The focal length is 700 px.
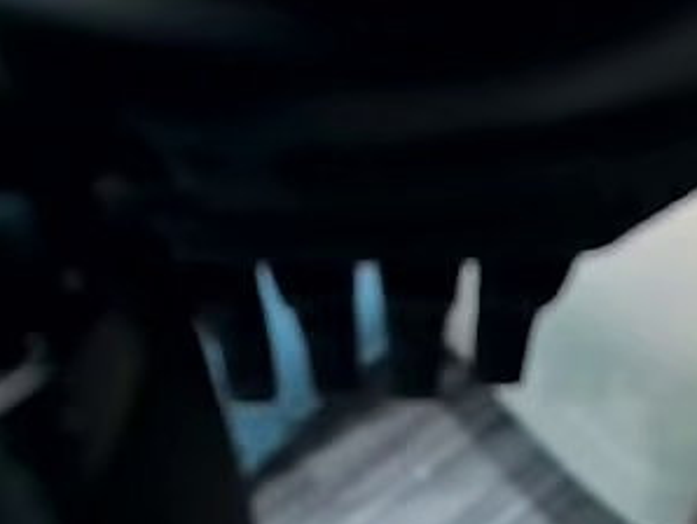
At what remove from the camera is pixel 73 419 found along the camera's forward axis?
6.3cm

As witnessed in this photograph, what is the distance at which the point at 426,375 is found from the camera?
0.118 meters

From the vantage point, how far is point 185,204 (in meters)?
0.064

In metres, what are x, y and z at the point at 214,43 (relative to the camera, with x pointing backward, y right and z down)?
(-0.053, -0.009, -0.015)

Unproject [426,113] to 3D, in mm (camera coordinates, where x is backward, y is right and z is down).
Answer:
(-56, 6, -11)

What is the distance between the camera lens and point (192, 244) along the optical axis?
0.228 feet

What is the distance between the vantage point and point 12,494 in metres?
0.061

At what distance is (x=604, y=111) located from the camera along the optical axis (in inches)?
2.16

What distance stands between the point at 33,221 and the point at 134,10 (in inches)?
0.83

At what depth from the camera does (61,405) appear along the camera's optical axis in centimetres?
6.2

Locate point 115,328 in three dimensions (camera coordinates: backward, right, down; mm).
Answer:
(-66, -21, 6)

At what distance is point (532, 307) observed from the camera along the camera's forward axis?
3.98 inches

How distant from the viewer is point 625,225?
67mm
